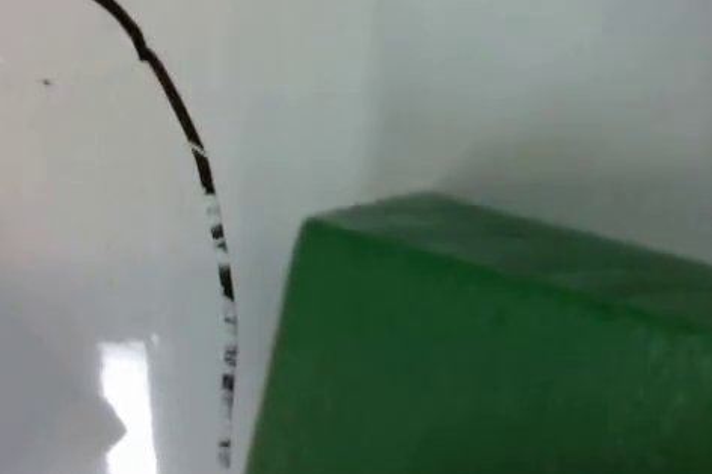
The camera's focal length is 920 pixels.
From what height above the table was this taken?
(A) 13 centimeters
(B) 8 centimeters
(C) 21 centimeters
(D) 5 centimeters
A
